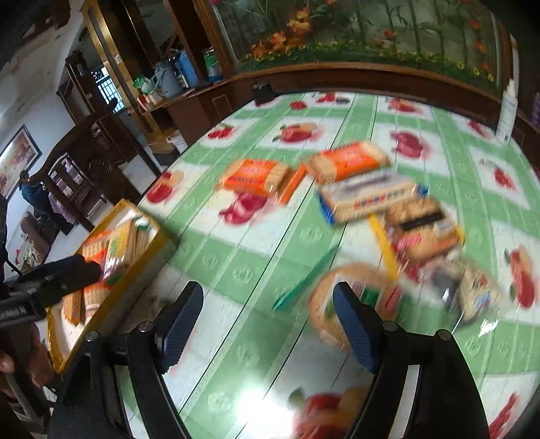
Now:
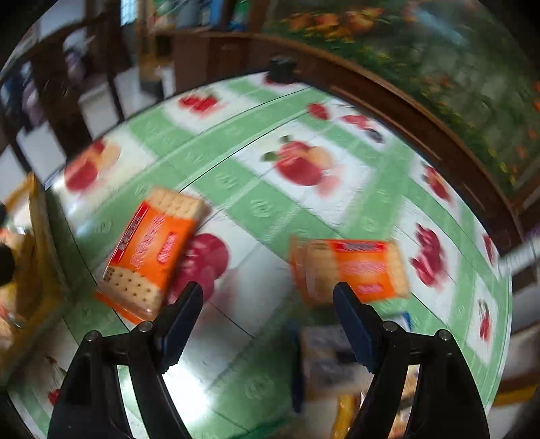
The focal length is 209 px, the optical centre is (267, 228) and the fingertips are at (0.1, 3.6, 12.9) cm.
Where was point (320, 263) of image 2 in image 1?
[320, 162]
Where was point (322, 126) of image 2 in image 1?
[304, 112]
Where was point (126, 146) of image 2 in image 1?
[186, 169]
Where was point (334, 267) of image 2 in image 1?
[328, 160]
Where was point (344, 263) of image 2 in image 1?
[334, 157]
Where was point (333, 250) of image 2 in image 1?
[325, 154]
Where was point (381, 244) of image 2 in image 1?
[356, 143]
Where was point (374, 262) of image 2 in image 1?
[353, 150]
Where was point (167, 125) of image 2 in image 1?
[208, 149]
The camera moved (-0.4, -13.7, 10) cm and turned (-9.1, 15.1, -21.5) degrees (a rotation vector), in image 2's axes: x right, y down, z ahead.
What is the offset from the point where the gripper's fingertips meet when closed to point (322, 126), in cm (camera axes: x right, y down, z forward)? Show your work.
In image 1: (304, 112)
Lens distortion: too large to triangulate
Estimated depth ≈ 28.8 cm
Right of the camera ≈ 8.5 cm
Down from the camera ≈ -15.7 cm
Offset = (right, down, depth) − fingertips = (8.5, -15.7, 28.8) − (0.1, 3.6, 12.9) = (8.4, -19.3, 15.9) cm
Would closing now pinch that exact spot? no
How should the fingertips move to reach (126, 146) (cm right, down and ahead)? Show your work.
In image 1: (186, 169)
Lens distortion: too large to triangulate
Estimated depth ≈ 20.9 cm
Right of the camera ≈ -18.3 cm
Down from the camera ≈ -10.6 cm
Offset = (right, down, depth) − fingertips = (-18.3, -10.6, 20.9) − (0.1, 3.6, 12.9) = (-18.4, -14.2, 8.0) cm
Would closing now pinch that exact spot? no
